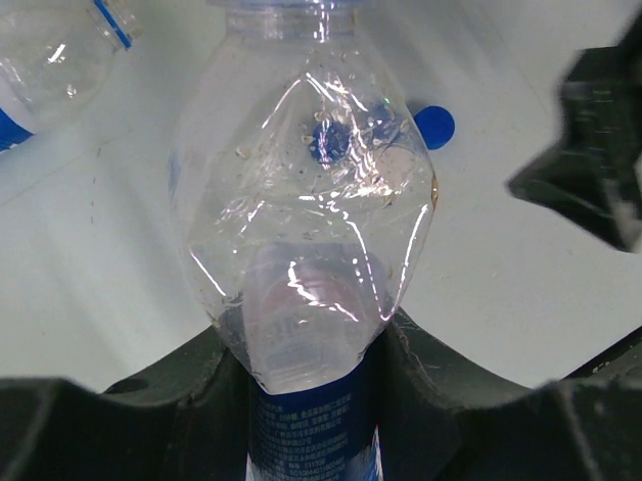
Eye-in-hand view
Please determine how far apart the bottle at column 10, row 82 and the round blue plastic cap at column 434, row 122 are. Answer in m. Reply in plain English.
Roughly 0.266 m in a straight line.
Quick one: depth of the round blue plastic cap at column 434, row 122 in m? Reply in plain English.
I'd say 0.317 m.
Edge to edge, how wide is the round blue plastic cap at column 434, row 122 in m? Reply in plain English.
Best guess: 0.026 m.
